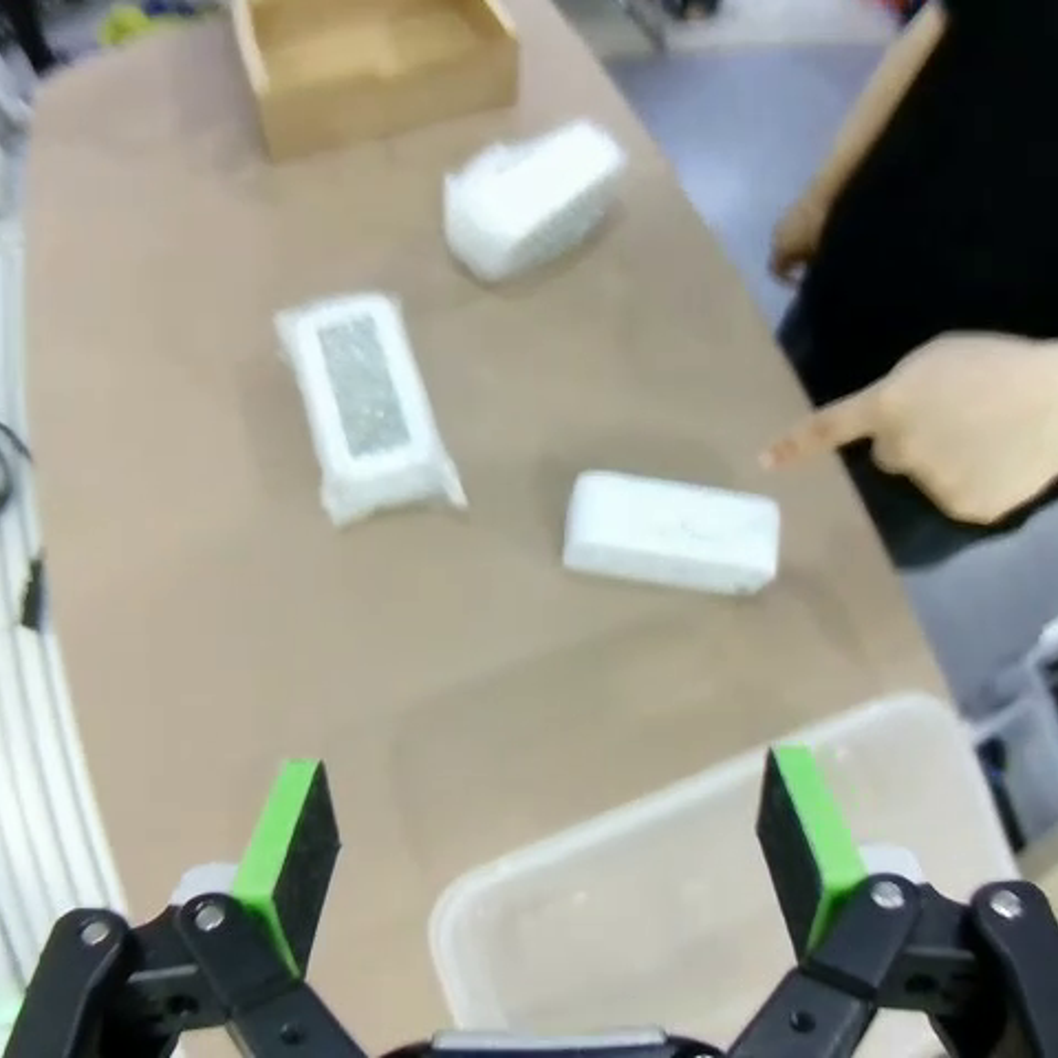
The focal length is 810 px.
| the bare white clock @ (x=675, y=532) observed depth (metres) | 0.487 |
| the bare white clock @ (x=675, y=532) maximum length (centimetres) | 13.5 |
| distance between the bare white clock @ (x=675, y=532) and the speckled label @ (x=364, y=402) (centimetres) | 21.7 |
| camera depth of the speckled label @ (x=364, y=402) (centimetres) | 51.5 |
